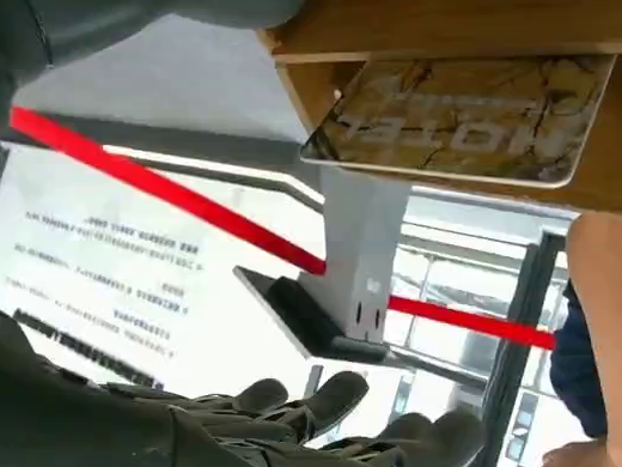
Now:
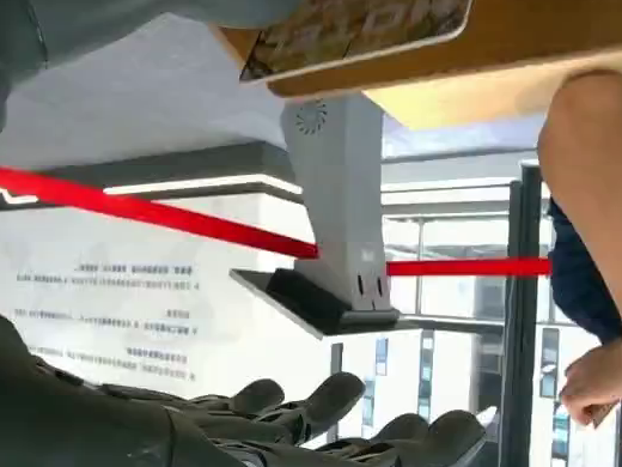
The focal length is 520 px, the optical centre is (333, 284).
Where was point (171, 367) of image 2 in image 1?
[153, 339]
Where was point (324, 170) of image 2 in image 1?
[352, 198]
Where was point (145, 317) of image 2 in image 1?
[140, 285]
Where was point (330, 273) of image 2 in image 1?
[332, 294]
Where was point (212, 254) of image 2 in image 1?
[221, 241]
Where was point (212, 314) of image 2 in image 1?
[206, 298]
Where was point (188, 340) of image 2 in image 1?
[176, 318]
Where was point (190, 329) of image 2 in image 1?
[181, 308]
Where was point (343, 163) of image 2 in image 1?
[372, 189]
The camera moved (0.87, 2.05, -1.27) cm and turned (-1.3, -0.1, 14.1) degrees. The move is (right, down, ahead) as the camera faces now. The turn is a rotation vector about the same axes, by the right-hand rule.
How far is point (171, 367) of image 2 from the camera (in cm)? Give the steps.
Same point in image 1: (153, 339)
Lens distortion: small
Corrected for the turn = (153, 339) rotated by (1.3, 0.1, -14.1) degrees = (172, 369)
Disparity in y = 369 - 367 = 2 px, too small to triangulate
Estimated depth ≈ 321.6 cm
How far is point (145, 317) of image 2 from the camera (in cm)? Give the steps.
Same point in image 1: (140, 285)
Lens distortion: small
Corrected for the turn = (140, 285) rotated by (1.3, 0.1, -14.1) degrees = (146, 320)
Disparity in y = 320 - 317 = 3 px, too small to triangulate
Estimated depth ≈ 332.5 cm
